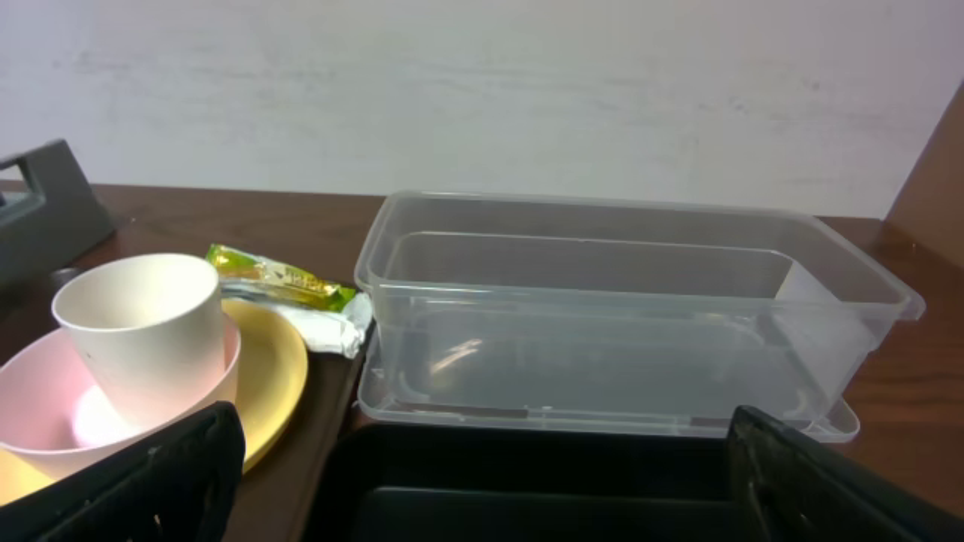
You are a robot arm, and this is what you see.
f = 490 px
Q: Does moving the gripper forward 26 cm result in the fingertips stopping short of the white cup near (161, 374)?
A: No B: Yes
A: A: No
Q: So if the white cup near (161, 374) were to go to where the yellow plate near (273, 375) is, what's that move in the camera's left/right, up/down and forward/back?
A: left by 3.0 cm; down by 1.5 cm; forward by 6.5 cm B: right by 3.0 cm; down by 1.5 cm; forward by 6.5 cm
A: B: right by 3.0 cm; down by 1.5 cm; forward by 6.5 cm
